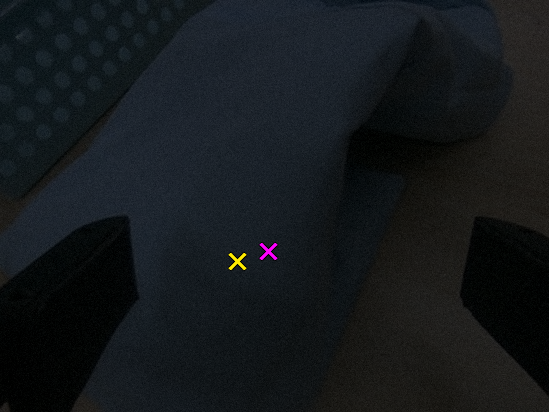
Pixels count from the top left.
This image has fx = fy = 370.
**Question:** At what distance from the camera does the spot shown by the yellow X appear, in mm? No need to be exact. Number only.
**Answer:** 99

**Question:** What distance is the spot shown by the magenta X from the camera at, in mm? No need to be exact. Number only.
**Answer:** 98

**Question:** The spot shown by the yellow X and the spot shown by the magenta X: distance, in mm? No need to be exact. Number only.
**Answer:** 9

